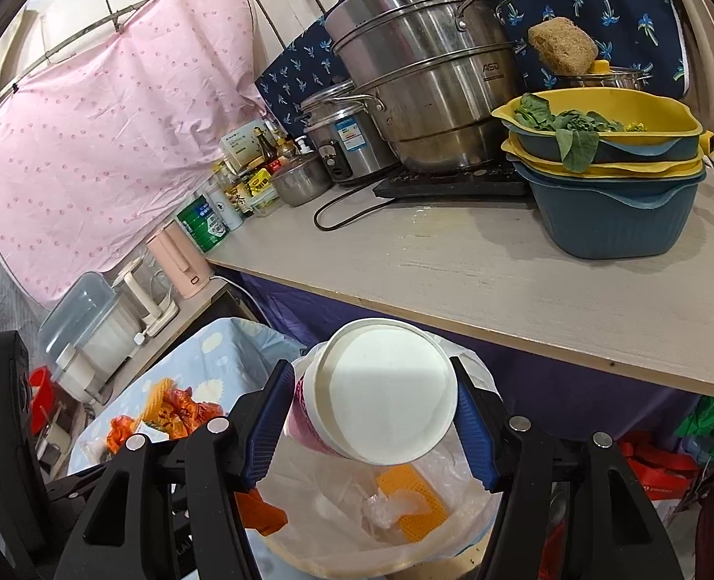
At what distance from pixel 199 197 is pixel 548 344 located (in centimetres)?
111.7

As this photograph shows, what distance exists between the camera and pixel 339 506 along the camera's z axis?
1.040 feet

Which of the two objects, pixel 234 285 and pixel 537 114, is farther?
pixel 234 285

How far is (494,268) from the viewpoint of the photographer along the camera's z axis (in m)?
0.29

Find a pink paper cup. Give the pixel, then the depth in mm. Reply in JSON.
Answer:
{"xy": [381, 401], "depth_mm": 95}

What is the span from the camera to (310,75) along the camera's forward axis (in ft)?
2.82

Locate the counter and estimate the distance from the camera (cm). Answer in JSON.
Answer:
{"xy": [512, 280], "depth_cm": 26.9}

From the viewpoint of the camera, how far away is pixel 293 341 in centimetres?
64.1

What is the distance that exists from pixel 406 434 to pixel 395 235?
1.225 feet

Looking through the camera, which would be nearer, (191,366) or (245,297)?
(191,366)

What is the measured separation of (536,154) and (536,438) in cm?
23.0

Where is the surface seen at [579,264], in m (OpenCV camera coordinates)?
(0.221, -0.026, 0.239)

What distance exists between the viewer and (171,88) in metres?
0.82

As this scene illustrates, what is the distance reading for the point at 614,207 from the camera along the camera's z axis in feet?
0.56

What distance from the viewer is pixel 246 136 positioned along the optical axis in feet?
3.63

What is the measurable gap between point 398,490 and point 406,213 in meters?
0.44

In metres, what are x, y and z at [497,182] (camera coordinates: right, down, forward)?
(0.182, -0.141, 0.343)

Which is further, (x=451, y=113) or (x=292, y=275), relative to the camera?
(x=292, y=275)

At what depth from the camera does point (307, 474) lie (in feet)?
1.02
